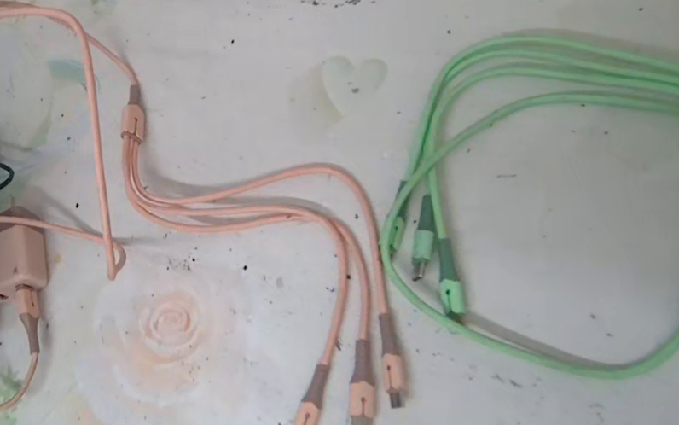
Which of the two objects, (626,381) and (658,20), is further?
(658,20)

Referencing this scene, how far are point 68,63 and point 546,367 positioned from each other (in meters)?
0.320

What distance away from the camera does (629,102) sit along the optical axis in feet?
1.008

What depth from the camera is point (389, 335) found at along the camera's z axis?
283 mm

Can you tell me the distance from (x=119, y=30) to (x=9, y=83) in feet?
0.309

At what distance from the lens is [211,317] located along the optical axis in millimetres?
298

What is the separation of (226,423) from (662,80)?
0.774 ft

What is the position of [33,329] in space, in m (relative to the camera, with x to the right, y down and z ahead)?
(-0.177, 0.066, 0.302)

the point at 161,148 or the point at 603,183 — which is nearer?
the point at 603,183

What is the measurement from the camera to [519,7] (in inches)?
13.07

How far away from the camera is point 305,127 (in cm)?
32.7

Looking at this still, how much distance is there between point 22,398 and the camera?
29.5 cm

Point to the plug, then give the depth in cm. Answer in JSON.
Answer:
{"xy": [9, 266], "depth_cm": 30.8}

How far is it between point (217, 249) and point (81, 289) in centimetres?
8.7

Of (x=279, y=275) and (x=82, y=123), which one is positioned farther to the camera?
(x=82, y=123)

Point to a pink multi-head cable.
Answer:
[216, 200]

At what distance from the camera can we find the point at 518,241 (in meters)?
0.295

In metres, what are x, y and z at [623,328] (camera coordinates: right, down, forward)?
(0.103, 0.043, 0.280)

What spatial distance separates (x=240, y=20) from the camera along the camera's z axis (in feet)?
1.167
